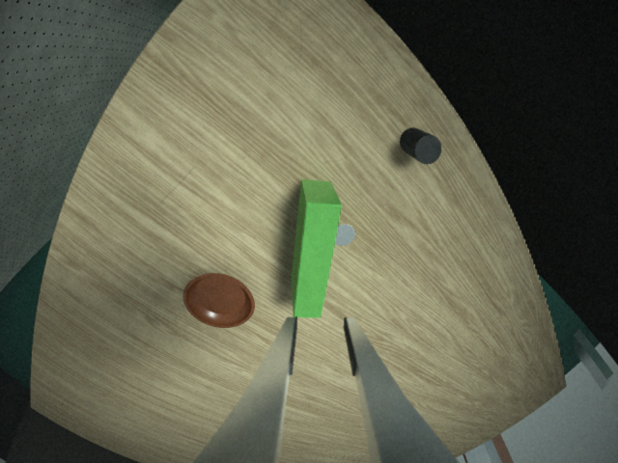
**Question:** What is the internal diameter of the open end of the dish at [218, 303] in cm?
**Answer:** around 6.8 cm

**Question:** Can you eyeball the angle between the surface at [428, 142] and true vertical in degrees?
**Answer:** around 90 deg

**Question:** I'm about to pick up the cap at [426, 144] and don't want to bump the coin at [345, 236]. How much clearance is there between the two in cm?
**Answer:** around 8.1 cm

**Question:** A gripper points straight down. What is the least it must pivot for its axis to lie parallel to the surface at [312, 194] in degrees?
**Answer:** around 0 deg

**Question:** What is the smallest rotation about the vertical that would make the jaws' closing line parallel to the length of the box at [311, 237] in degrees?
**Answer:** around 84 deg

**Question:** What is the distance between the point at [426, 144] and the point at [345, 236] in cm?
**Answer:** around 11.1 cm

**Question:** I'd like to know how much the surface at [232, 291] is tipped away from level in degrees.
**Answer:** around 0 deg

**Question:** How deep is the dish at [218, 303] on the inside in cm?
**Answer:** around 1.1 cm

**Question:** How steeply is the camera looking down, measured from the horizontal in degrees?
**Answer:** around 60 deg

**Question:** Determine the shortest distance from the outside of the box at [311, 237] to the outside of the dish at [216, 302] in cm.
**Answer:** around 3.8 cm

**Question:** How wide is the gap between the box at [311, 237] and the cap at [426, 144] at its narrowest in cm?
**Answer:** around 6.6 cm

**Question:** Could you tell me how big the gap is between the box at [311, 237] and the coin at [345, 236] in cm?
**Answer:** around 0.8 cm

